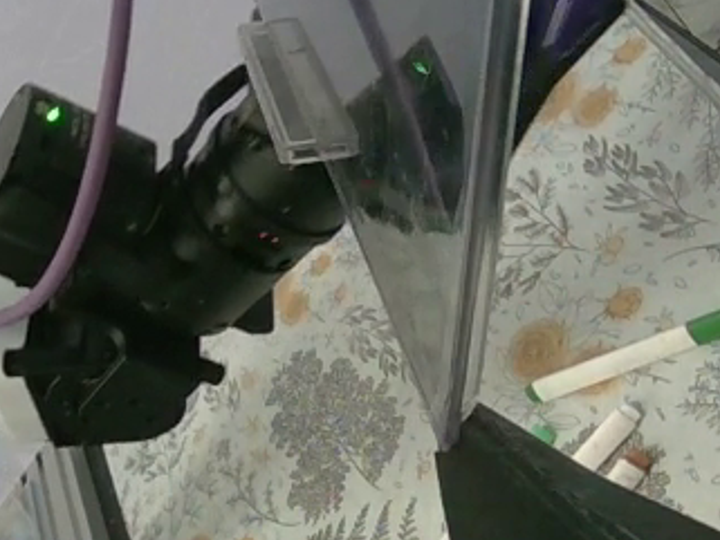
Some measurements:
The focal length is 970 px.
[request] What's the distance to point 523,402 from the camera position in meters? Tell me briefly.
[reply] Somewhere near 0.548 metres.
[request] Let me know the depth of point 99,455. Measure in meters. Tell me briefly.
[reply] It's 0.873 metres away.
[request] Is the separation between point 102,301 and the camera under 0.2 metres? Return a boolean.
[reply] false
